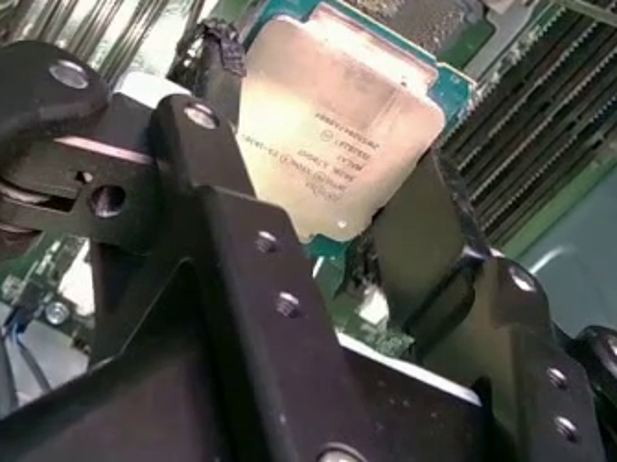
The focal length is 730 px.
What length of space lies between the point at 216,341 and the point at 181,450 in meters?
0.014

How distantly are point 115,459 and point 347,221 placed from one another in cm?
10.8

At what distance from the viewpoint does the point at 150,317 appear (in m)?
0.095

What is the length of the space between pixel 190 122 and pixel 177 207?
1.8 centimetres

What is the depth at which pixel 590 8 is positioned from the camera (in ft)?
0.547

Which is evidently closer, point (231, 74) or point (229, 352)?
point (229, 352)

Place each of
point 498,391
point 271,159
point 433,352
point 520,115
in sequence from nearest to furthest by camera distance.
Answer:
point 498,391 < point 433,352 < point 271,159 < point 520,115

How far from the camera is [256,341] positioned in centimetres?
7.4

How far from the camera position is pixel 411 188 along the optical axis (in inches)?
6.18

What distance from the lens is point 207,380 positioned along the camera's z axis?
7.6 cm

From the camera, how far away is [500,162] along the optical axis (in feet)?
0.710

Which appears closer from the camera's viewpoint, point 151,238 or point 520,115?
point 151,238

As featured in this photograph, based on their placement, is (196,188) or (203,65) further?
(203,65)

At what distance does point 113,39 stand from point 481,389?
14.0cm

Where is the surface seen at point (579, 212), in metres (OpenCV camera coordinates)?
(0.082, -0.006, 0.227)

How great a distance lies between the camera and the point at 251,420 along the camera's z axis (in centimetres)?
6.9

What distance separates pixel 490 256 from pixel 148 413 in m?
0.080

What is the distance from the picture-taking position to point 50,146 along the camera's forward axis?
0.098 metres

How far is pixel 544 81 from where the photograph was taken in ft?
0.672

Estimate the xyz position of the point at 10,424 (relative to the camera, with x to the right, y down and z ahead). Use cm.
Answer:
(-2.6, 1.7, 6.2)

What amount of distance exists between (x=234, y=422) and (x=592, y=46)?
6.49 inches

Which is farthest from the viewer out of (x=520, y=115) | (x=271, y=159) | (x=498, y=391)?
(x=520, y=115)

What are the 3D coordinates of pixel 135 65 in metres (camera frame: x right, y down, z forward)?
(-0.048, -0.046, 0.198)
